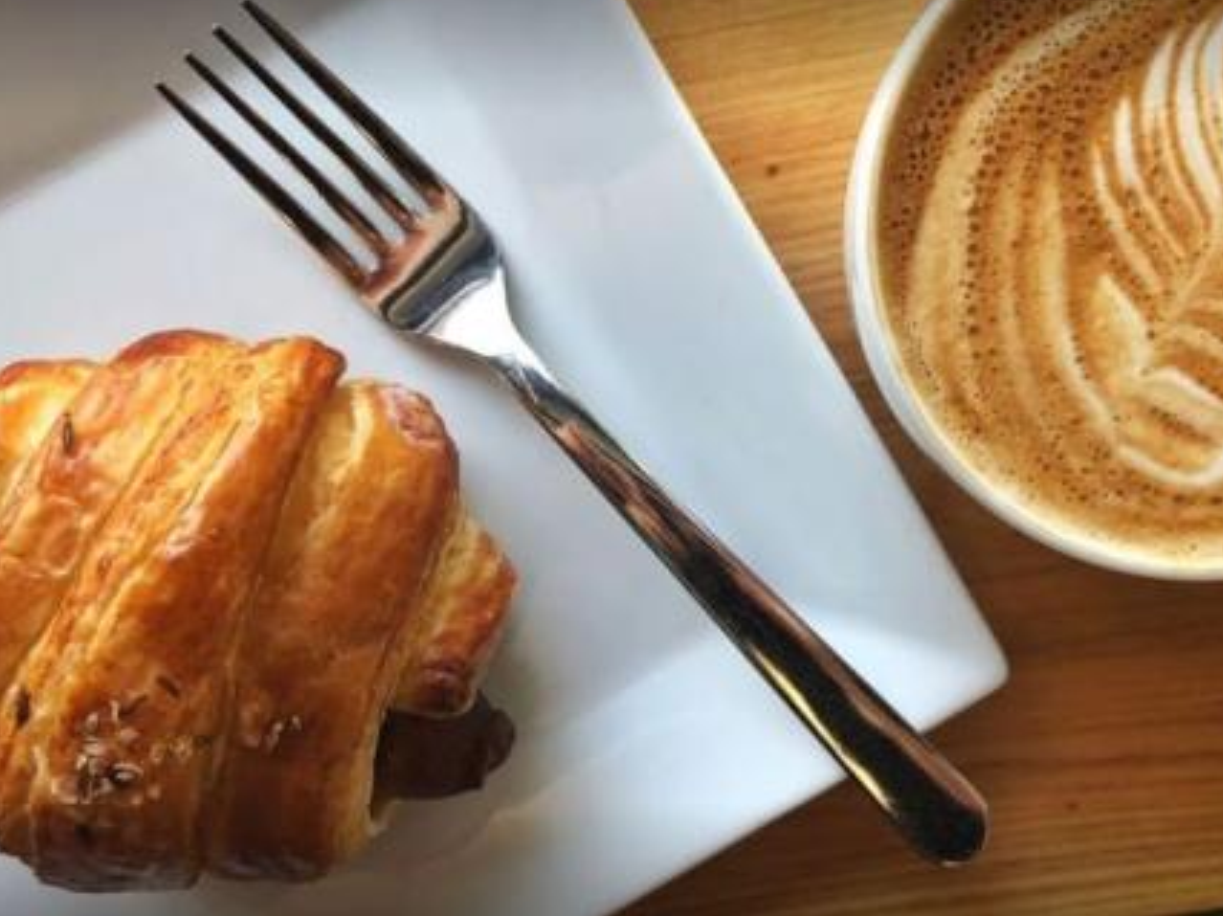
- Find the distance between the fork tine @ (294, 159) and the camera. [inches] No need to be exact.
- 17 inches
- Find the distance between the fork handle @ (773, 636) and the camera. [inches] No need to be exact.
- 16 inches
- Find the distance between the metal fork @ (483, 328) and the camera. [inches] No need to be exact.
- 17 inches
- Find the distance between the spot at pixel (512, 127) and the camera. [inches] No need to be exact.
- 17 inches
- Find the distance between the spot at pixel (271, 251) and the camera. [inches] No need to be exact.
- 17 inches
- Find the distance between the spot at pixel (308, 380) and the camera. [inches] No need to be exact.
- 16 inches
